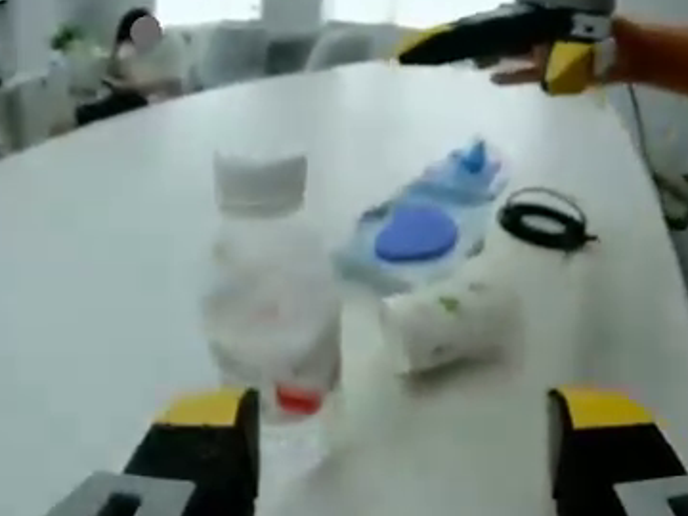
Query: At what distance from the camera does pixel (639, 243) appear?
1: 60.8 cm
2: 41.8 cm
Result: 2
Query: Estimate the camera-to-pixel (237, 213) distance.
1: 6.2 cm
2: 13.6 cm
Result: 2
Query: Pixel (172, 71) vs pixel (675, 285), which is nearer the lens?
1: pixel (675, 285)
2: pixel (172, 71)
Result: 1
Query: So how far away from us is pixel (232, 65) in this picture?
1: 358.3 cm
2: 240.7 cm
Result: 2
